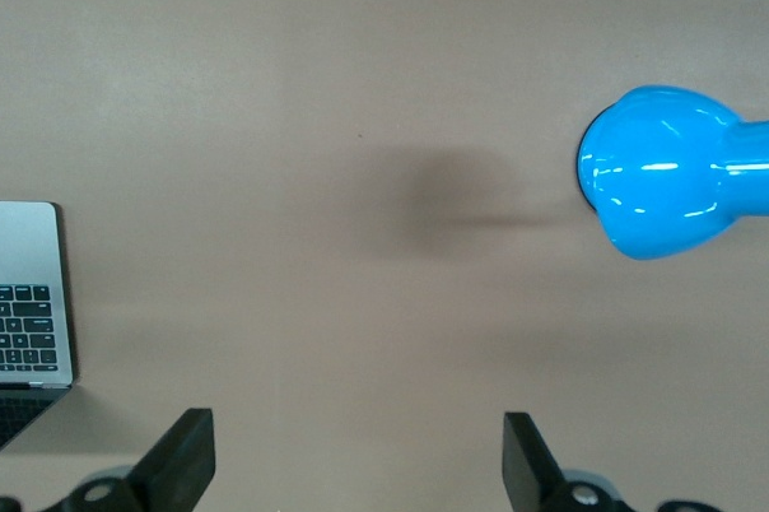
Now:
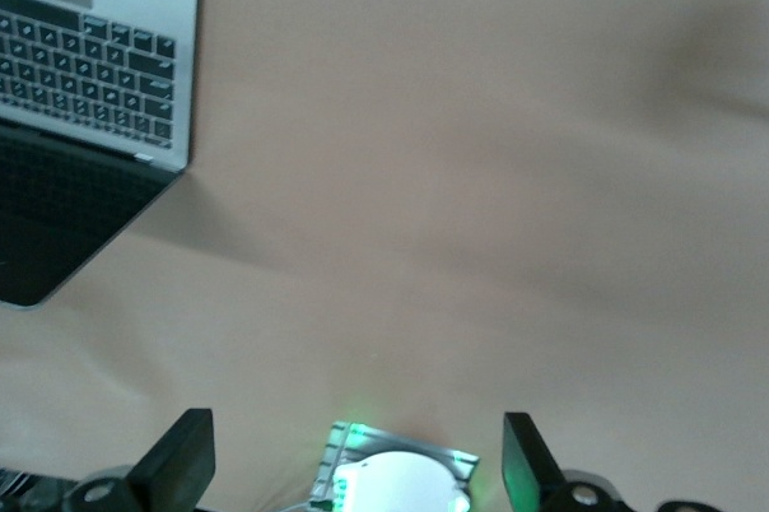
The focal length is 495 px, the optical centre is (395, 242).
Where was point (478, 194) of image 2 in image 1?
[314, 339]
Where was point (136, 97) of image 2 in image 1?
[23, 336]
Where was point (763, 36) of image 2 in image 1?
[466, 173]
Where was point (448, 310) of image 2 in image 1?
[328, 446]
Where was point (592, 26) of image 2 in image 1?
[348, 197]
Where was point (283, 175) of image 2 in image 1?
[155, 366]
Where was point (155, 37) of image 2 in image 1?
[32, 288]
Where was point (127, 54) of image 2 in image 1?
[12, 305]
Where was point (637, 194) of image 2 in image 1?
[437, 304]
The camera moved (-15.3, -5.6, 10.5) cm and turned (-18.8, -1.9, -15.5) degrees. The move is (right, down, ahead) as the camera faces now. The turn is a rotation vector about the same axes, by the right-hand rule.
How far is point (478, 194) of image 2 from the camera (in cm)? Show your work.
Same point in image 1: (314, 339)
Lens distortion: small
Without the rotation = (314, 339) rotated by (18.8, 1.9, 15.5) degrees = (330, 154)
Disparity in x = 330 - 478 = -148 px
Pixels from centre = 330 - 395 = -65 px
Depth = (focal length * move right - pixels from centre * move ahead) / disparity = (495 * (-15.3) - (-65) * 10.5) / (-148) = (-7573.5 - (-682.5)) / (-148) = -6891 / (-148) = 46.6 cm
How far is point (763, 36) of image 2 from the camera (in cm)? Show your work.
Same point in image 1: (466, 173)
Lens distortion: small
Without the rotation = (466, 173) rotated by (18.8, 1.9, 15.5) degrees = (532, 21)
Disparity in x = 532 - 763 = -231 px
Pixels from centre = 532 - 395 = 137 px
Depth = (focal length * move right - pixels from centre * move ahead) / disparity = (495 * (-15.3) - 137 * 10.5) / (-231) = (-7573.5 - 1438.5) / (-231) = -9012 / (-231) = 39.0 cm
